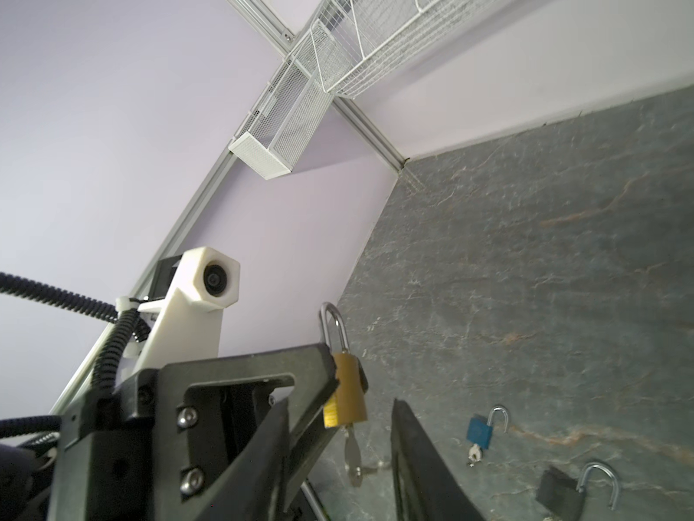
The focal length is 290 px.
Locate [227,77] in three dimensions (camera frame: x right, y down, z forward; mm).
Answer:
(-261, -375, 619)

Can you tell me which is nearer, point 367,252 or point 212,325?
point 212,325

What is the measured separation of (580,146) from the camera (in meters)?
0.45

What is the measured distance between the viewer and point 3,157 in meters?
0.45

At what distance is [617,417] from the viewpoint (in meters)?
0.29

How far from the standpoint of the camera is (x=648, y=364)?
291mm

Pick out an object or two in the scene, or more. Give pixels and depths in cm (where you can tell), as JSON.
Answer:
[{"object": "table", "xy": [549, 271], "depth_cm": 39.8}, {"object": "key", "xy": [351, 451]}, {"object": "black padlock", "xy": [559, 494], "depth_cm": 28.8}, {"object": "blue padlock", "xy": [479, 433], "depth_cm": 36.1}]

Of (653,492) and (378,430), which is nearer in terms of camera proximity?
(653,492)

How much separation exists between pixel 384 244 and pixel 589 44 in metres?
0.46

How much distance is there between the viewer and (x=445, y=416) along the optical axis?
0.41 metres

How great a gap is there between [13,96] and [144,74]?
197mm

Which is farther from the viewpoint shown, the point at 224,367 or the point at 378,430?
the point at 378,430

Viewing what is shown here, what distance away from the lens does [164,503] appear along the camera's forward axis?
0.347 ft

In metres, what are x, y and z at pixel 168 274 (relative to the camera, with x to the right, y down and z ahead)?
(-0.111, 0.008, 0.179)

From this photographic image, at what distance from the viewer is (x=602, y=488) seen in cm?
27.8

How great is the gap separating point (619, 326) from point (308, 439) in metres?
0.36

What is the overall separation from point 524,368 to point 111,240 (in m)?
0.69

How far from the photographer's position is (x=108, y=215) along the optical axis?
52.6 centimetres
